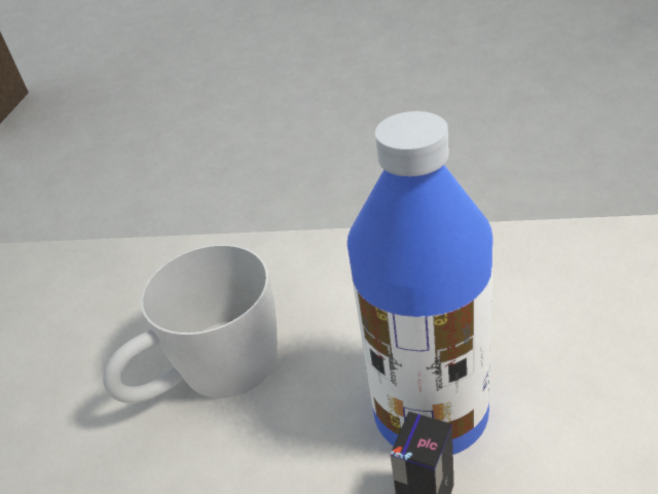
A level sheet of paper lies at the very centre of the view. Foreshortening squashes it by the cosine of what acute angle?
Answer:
51 degrees.
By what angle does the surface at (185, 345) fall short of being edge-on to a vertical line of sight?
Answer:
2 degrees.
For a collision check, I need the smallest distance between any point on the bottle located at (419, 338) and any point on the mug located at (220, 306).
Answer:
6.4 centimeters.
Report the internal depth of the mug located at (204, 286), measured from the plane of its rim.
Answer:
6.2 centimeters.
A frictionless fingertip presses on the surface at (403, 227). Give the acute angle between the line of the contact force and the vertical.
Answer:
61 degrees.
